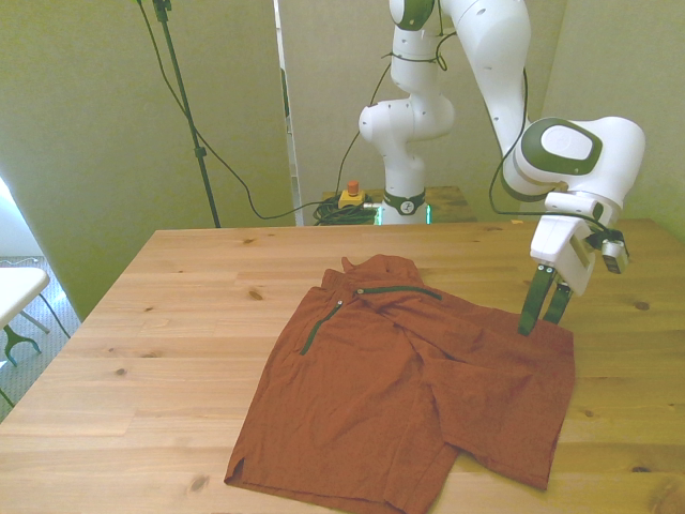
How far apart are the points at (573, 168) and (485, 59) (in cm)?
23.6
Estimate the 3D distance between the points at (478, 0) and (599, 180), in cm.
33.7
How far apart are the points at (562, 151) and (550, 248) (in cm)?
15.5
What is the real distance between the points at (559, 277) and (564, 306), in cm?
4.6
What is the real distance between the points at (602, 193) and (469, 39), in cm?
32.5
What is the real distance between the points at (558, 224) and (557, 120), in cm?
16.7
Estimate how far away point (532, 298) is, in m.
0.590
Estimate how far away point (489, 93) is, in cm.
74.1
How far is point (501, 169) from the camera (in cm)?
75.6
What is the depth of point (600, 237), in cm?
61.6
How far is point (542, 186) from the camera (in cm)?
67.1
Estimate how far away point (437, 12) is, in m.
0.770
